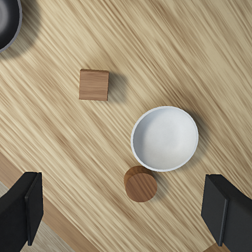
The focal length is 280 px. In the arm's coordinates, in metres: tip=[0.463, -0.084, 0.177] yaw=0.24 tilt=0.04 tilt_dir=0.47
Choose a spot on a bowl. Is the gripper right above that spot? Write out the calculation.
Bowl: at (164, 138)
Going straight down, the gripper lands at: (105, 102)
Error right in the image ≈ 0.086 m
Error up in the image ≈ -0.051 m
Image right, in the arm's axes = (cos(yaw), sin(yaw)) = (cos(0.24), sin(0.24)) = (0.971, 0.238)
Image up, in the arm's axes = (-sin(yaw), cos(yaw)) = (-0.238, 0.971)
Move = error right * image right + error up * image up = 0.086 * (0.971, 0.238) + (-0.051) * (-0.238, 0.971) = (0.096, -0.029) m
New position = tip + move = (0.463, -0.084) + (0.096, -0.029) = (0.559, -0.113) m
Length of the move = sqrt(0.096^2 + (-0.029)^2) = 0.100 m
Lined up (within 0.02 m)? 0.100 >= 0.02, so no
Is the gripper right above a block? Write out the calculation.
Block: at (93, 84)
Going straight down, the gripper lands at: (105, 102)
Error right in the image ≈ -0.017 m
Error up in the image ≈ 0.029 m
Image right, in the arm's axes = (cos(yaw), sin(yaw)) = (cos(0.24), sin(0.24)) = (0.971, 0.238)
Image up, in the arm's axes = (-sin(yaw), cos(yaw)) = (-0.238, 0.971)
Move = error right * image right + error up * image up = -0.017 * (0.971, 0.238) + 0.029 * (-0.238, 0.971) = (-0.023, 0.024) m
New position = tip + move = (0.463, -0.084) + (-0.023, 0.024) = (0.440, -0.060) m
Length of the move = sqrt((-0.023)^2 + 0.024^2) = 0.033 m
Lined up (within 0.02 m)? 0.033 >= 0.02, so no
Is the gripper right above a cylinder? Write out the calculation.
Cylinder: at (140, 183)
Going straight down, the gripper lands at: (105, 102)
Error right in the image ≈ 0.050 m
Error up in the image ≈ -0.110 m
Image right, in the arm's axes = (cos(yaw), sin(yaw)) = (cos(0.24), sin(0.24)) = (0.971, 0.238)
Image up, in the arm's axes = (-sin(yaw), cos(yaw)) = (-0.238, 0.971)
Move = error right * image right + error up * image up = 0.050 * (0.971, 0.238) + (-0.110) * (-0.238, 0.971) = (0.075, -0.095) m
New position = tip + move = (0.463, -0.084) + (0.075, -0.095) = (0.538, -0.179) m
Length of the move = sqrt(0.075^2 + (-0.095)^2) = 0.121 m
Lined up (within 0.02 m)? 0.121 >= 0.02, so no
